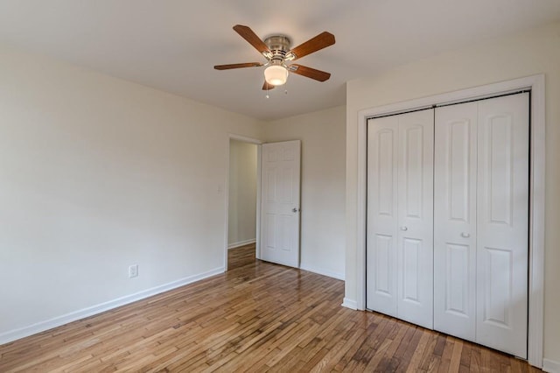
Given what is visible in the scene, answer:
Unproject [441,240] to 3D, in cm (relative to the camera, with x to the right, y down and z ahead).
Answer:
(146, 49, 236)

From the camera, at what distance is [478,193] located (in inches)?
85.4

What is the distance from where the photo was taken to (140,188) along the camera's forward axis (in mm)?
3061

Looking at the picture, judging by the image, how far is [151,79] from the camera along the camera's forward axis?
2.88m

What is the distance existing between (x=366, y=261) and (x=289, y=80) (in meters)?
2.13

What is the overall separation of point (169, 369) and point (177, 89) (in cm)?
286

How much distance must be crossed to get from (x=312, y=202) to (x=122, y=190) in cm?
256

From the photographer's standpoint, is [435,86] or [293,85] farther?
[293,85]

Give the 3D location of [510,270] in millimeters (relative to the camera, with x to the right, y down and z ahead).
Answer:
(1798, 652, 2037)

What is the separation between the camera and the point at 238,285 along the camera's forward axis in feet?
11.4

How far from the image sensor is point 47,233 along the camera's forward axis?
2.40 metres

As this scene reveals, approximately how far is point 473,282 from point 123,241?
346cm

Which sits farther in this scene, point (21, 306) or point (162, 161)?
point (162, 161)

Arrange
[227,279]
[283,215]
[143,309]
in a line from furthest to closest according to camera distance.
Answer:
[283,215] > [227,279] > [143,309]

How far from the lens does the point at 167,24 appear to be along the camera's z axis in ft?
6.21

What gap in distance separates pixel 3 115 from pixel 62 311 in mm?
1824

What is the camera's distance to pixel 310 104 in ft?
12.1

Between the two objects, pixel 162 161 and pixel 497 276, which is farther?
pixel 162 161

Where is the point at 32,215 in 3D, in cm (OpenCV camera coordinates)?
(-220, 26, 232)

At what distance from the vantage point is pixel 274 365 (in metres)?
1.92

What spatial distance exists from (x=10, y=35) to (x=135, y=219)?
6.19ft

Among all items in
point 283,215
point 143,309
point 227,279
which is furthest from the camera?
point 283,215

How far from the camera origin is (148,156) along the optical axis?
313cm
